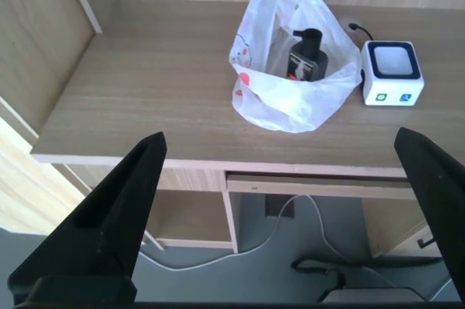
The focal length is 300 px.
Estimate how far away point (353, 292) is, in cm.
83.5
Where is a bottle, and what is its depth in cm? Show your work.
Pixel: (307, 58)
Edges: (290, 52), (326, 56)
Apparent size = √((326 − 290)² + (56 − 52)²) = 36 px
True size ≈ 5.9 cm
Depth = focal length × true size ÷ apparent size = 300 × 5.9 ÷ 36 = 49.2 cm
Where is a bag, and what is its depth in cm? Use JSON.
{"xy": [284, 105], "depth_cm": 46.5}
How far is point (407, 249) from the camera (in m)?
0.921
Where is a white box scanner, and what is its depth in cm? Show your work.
Pixel: (392, 74)
Edges: (393, 41), (393, 105)
Apparent size = 105 − 41 = 64 px
True size ≈ 12.2 cm
Depth = focal length × true size ÷ apparent size = 300 × 12.2 ÷ 64 = 57.2 cm
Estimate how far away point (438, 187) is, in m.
0.099
